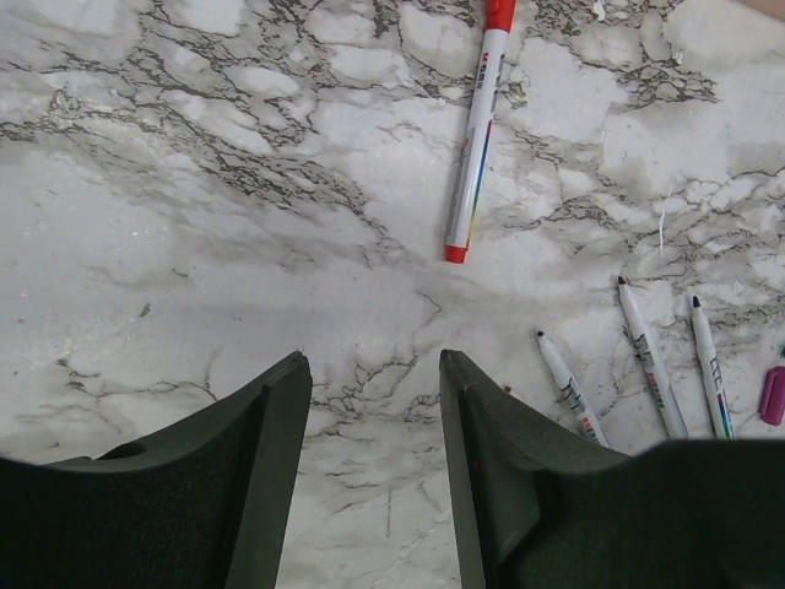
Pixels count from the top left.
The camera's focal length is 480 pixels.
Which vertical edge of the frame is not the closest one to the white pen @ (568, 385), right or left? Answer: Left
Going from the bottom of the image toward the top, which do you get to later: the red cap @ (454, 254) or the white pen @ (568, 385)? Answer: The red cap
